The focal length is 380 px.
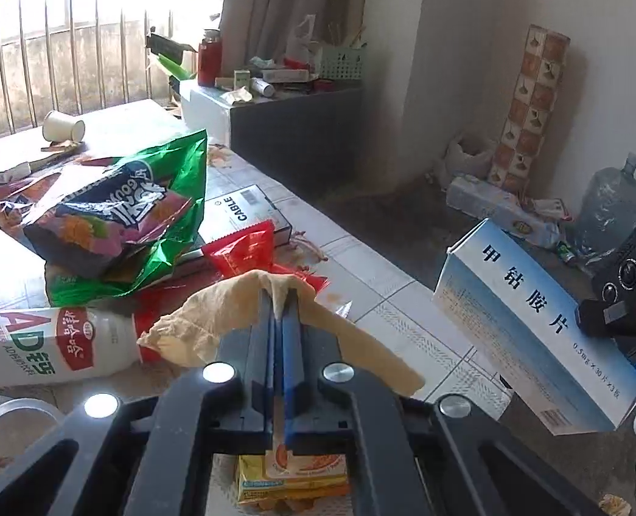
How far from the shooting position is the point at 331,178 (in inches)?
55.50

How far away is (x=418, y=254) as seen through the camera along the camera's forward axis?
1.209m

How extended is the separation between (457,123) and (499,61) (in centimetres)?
37.6

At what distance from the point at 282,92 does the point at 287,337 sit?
43.85 inches

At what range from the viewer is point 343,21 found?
4.188 ft

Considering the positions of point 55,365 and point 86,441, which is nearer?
point 86,441

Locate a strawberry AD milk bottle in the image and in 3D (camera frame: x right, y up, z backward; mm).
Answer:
(33, 348), at (-192, -71, -199)

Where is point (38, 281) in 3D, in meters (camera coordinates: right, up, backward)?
(-0.286, -0.034, -0.309)

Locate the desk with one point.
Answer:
[327, 248]

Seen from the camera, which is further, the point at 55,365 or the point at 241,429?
the point at 55,365

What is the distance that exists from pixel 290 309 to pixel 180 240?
232mm

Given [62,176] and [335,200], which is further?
[335,200]

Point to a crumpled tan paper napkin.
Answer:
[216,315]

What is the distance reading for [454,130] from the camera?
158.4cm

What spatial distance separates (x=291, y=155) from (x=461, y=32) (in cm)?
87.9

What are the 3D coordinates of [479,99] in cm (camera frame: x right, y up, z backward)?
(80.5, 73.7, -157.8)

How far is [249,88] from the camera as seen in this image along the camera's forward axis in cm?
106.0

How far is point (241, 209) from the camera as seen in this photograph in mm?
398

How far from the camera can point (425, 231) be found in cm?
131.3

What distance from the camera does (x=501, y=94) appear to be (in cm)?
147.9
